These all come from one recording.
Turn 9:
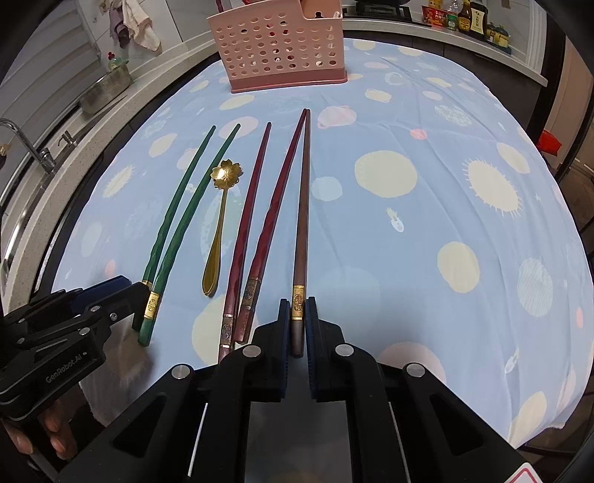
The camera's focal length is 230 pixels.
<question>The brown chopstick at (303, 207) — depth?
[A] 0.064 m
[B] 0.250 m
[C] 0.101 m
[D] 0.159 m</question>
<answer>[D] 0.159 m</answer>
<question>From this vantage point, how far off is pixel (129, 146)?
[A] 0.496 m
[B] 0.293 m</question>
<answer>[B] 0.293 m</answer>
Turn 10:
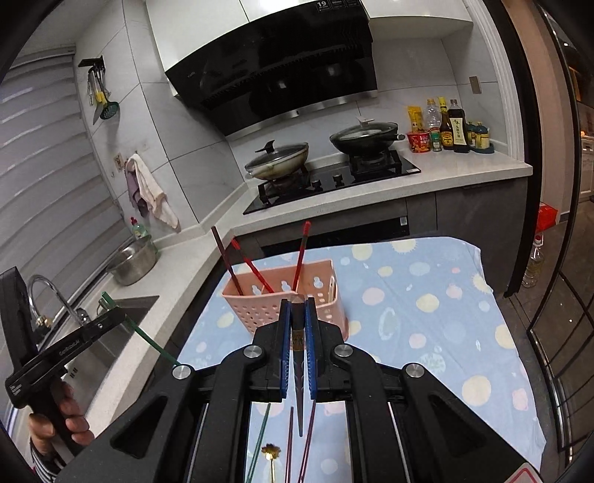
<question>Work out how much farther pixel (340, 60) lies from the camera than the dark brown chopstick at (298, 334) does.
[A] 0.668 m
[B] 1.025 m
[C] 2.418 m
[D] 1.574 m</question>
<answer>[A] 0.668 m</answer>
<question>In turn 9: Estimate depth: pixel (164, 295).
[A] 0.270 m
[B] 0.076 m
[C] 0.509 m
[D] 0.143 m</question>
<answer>[D] 0.143 m</answer>
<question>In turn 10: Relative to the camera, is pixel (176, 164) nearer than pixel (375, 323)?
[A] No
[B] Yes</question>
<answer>[A] No</answer>
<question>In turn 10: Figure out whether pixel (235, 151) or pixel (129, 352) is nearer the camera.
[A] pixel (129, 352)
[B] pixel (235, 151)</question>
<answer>[A] pixel (129, 352)</answer>
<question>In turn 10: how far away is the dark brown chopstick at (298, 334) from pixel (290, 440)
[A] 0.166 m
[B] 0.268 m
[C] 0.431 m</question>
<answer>[B] 0.268 m</answer>
